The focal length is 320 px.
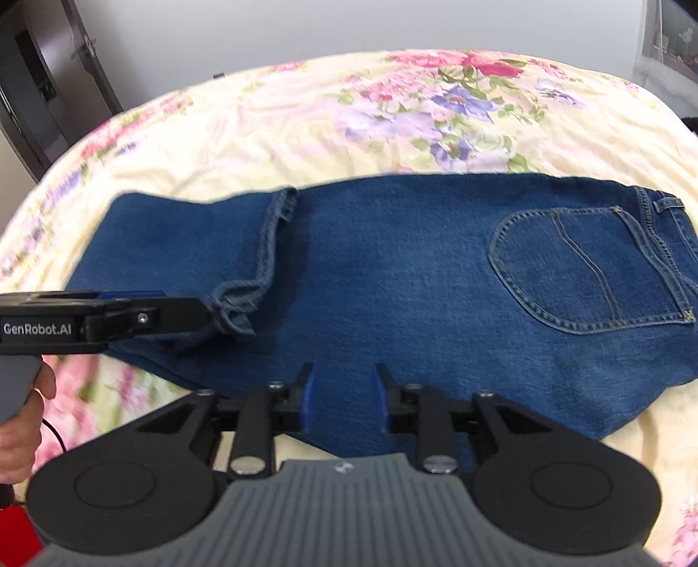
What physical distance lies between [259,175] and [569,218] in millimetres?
351

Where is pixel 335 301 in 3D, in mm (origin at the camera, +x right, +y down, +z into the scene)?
(-8, 7, 244)

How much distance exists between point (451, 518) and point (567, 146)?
44.5 centimetres

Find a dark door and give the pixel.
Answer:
(39, 87)

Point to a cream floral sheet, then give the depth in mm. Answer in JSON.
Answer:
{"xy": [392, 114], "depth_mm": 399}

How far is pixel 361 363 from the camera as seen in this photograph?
0.688 ft

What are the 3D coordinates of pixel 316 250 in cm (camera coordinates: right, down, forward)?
(-2.6, -3.6, 27.5)

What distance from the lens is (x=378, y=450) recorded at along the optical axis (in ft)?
0.57

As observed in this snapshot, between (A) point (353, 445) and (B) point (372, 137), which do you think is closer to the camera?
(A) point (353, 445)

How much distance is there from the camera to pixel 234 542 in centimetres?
3.6

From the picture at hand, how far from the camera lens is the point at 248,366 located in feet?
0.74

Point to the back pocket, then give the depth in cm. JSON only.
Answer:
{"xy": [584, 271], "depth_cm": 20.8}

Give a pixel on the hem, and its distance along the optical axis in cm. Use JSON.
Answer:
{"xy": [268, 251], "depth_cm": 26.6}

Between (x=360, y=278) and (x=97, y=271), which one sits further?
(x=97, y=271)

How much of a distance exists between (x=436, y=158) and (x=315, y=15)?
1551 millimetres

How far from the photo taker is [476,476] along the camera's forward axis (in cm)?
5.1

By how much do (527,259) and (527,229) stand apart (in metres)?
0.03

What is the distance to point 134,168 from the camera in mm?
465

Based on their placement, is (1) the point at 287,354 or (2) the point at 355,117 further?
(2) the point at 355,117

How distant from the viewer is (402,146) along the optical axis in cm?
35.5

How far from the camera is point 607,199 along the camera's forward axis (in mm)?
231
